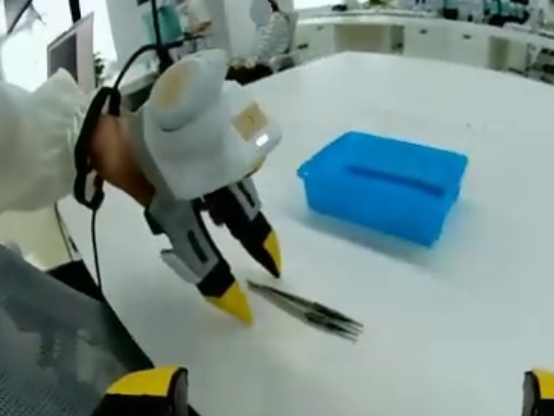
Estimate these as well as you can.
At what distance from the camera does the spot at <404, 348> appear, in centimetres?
21.5 cm.
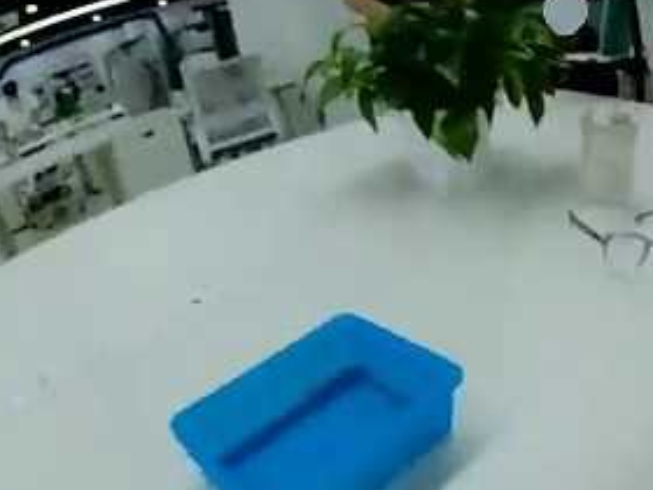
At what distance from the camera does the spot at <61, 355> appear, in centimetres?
49.9 cm.
